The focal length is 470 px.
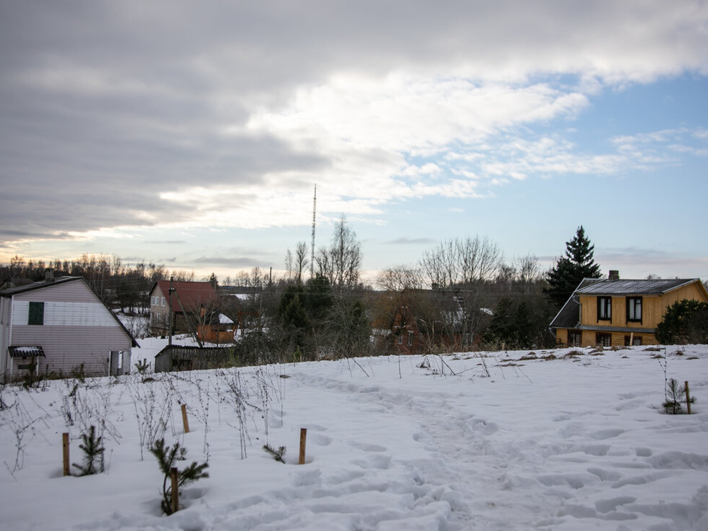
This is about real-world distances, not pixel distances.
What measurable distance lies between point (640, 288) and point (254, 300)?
1307 inches

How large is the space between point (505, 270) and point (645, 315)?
98.2 ft

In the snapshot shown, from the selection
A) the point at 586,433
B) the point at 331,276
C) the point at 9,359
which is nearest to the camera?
the point at 586,433

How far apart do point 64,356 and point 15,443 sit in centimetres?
2520

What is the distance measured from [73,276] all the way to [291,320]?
1382 cm

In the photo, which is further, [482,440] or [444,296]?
[444,296]

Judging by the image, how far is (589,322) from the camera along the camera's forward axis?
30778 millimetres

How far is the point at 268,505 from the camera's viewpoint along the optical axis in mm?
3772

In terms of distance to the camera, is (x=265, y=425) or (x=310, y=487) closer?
(x=310, y=487)

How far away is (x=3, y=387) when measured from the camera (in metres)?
7.73

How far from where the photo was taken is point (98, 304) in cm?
2903

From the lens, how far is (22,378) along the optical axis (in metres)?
9.76

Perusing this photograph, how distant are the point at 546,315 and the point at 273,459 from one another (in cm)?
4063

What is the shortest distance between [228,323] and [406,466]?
38.9 m

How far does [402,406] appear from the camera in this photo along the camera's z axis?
7.78m

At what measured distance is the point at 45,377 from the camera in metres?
9.91

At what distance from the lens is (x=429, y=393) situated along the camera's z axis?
8.27 meters

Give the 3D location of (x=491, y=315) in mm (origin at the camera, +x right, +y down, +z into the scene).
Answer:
(11281, 4140, 38421)

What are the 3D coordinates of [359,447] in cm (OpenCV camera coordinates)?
(6, 209, 536)

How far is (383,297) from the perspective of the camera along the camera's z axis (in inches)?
1877

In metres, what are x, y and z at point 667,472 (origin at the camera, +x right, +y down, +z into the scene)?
(2.78, 1.83, 4.16)

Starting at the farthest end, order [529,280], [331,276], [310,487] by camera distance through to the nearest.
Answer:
[529,280]
[331,276]
[310,487]

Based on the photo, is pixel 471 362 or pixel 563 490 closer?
pixel 563 490
